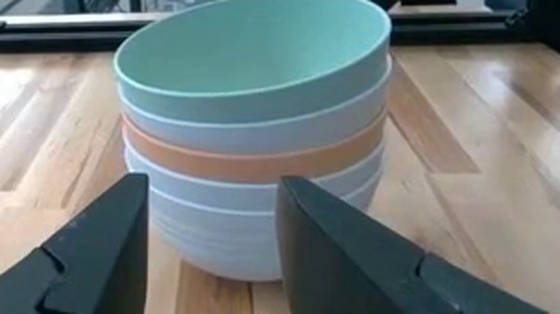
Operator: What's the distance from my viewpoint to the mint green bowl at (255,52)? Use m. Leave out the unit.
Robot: 0.395
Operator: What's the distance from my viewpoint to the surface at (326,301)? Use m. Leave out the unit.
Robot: 0.088
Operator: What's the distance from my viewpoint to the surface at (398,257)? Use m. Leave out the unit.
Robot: 0.079
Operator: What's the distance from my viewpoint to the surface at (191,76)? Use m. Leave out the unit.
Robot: 0.381
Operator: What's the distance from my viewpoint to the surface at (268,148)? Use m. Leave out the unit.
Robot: 0.282
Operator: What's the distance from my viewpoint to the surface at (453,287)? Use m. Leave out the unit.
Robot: 0.072
